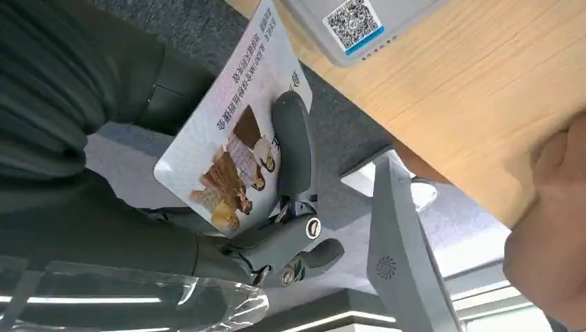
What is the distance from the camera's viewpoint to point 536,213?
37.6cm

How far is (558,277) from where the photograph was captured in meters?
0.393

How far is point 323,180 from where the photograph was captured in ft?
5.102

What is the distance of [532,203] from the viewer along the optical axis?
374 millimetres

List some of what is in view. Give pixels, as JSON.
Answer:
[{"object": "card", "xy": [231, 132]}, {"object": "sensor", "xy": [360, 23]}]

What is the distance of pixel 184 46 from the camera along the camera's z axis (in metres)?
0.896

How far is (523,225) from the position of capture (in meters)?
0.404
